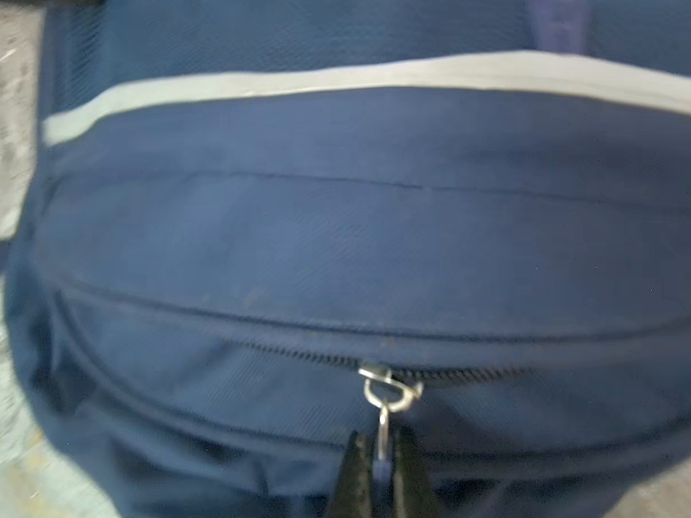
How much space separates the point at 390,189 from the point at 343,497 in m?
0.058

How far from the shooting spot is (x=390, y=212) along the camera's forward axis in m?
0.087

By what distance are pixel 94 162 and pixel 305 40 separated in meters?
0.070

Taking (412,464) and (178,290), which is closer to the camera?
(412,464)

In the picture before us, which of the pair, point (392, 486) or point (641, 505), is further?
point (641, 505)

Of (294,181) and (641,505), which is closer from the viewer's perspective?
(294,181)

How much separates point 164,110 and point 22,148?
9.97 inches

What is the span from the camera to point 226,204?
97 millimetres

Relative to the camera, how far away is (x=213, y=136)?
9.9cm

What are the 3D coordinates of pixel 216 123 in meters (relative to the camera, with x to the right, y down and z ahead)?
(-0.032, -0.033, 0.099)

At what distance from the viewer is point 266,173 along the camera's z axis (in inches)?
3.71

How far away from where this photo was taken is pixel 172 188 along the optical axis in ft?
0.338

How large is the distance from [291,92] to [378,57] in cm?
2.3

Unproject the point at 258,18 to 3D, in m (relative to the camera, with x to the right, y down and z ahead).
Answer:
(-0.022, -0.059, 0.099)

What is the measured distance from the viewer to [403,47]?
88 mm

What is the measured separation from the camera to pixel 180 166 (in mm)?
103

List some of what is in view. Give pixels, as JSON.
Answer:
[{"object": "silver slider ring", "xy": [390, 391]}]

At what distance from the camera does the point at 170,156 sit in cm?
10.4
